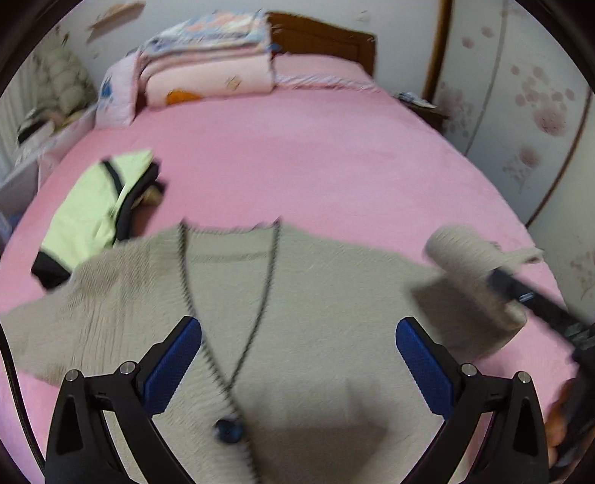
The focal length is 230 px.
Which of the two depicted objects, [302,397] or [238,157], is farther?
[238,157]

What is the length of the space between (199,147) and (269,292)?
500mm

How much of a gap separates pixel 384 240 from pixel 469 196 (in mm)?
396

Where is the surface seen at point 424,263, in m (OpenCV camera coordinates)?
(0.225, 0.036, 0.367)

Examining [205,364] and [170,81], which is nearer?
[205,364]

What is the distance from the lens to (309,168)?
1.742ft

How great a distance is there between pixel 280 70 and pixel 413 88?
1.199 metres

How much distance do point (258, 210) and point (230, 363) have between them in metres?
0.275

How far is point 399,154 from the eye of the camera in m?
0.631

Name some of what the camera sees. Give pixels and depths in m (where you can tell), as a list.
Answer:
- pink bed [297,155]: 0.565 m
- wooden headboard [323,42]
- large beige knit cardigan [308,307]: 0.293 m
- dark button [229,432]: 0.173 m
- lifted sleeve [467,261]

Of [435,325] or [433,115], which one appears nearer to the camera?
[435,325]

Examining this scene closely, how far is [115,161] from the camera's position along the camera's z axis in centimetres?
39.7

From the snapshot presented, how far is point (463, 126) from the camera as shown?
1.231 m

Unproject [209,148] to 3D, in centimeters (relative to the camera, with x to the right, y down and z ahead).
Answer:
(-24.4, -26.5, 58.2)

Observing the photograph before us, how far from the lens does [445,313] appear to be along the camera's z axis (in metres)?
0.285

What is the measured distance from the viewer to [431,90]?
1449 mm

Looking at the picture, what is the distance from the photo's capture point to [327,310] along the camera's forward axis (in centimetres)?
29.0

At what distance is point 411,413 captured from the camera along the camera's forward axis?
0.194m
